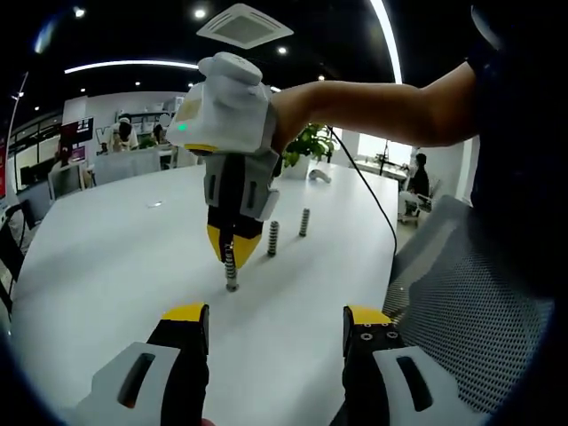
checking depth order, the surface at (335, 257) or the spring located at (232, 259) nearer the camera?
The spring located at (232, 259).
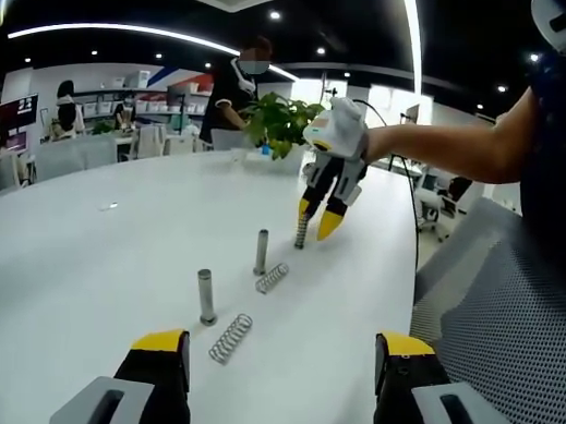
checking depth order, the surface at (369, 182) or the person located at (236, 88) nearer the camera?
The surface at (369, 182).
